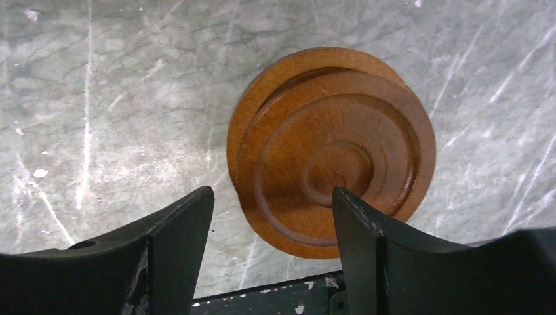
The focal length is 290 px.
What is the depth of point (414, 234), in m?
0.082
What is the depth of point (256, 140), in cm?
13.6
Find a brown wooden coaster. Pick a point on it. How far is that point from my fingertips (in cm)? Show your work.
Where the fingertips would meet: pixel (272, 192), depth ≈ 14.9 cm
Brown wooden coaster: pixel (334, 129), depth ≈ 14.0 cm
Forward = object depth - fingertip depth = 14.0 - 14.9 = -0.9 cm
Right of the fingertips ≈ 3.1 cm
Down from the fingertips ≈ -3.2 cm
Straight-line distance = √(forward² + right² + down²) = √((-0.9)² + 3.1² + (-3.2)²) = 4.5 cm
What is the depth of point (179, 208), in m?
0.108
